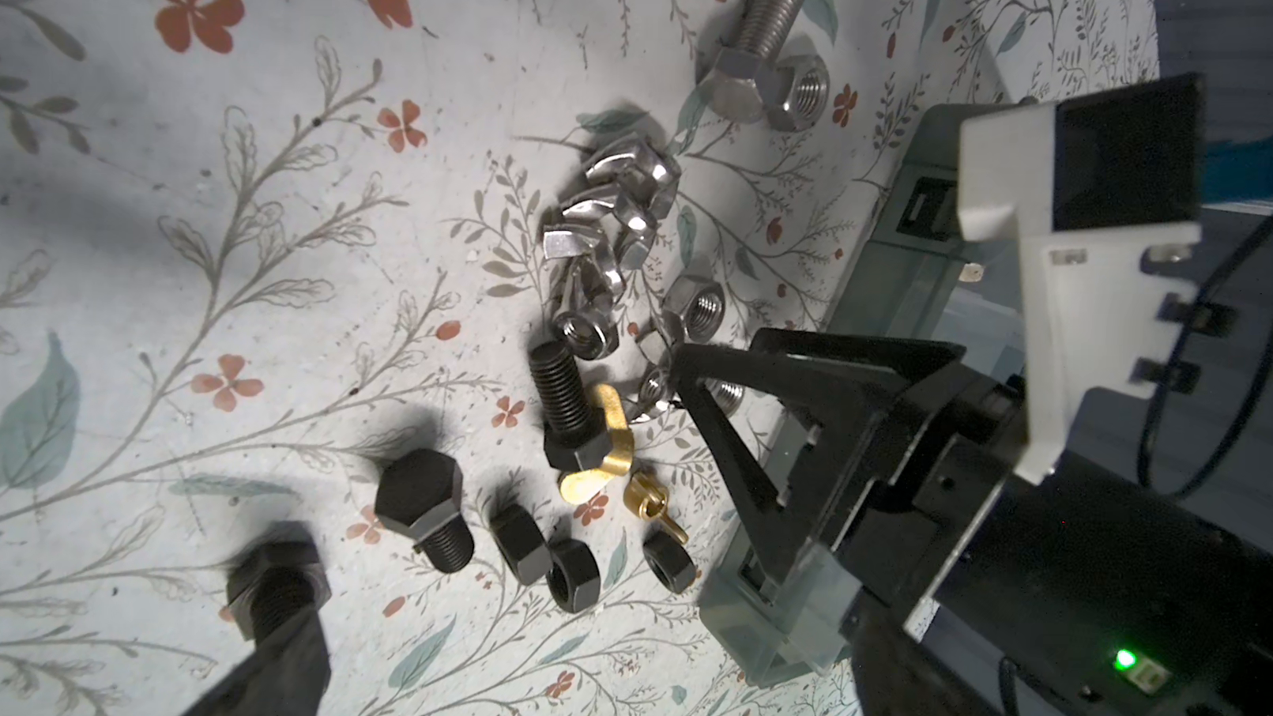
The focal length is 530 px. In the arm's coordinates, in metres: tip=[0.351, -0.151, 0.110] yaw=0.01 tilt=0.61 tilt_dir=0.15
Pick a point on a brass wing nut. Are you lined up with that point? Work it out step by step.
Brass wing nut: at (622, 454)
Where the gripper would land if lowered straight down: (409, 413)
Gap right in the picture ≈ 0.072 m
Gap up in the picture ≈ -0.032 m
Picture right, in the arm's axes = (cos(yaw), sin(yaw)) = (cos(0.01), sin(0.01)) = (1.000, 0.010)
Picture up, in the arm's axes = (-sin(yaw), cos(yaw)) = (-0.010, 1.000)
Move = gap right × picture right + gap up × picture up = 0.072 × (1.000, 0.010) + (-0.032) × (-0.010, 1.000) = (0.072, -0.031) m
Target = tip + move = (0.351, -0.151) + (0.072, -0.031) = (0.423, -0.182) m
Distance to move = √(0.072² + (-0.031)²) = 0.078 m
Lined up (within 0.02 m)? 0.078 ≥ 0.02, so no
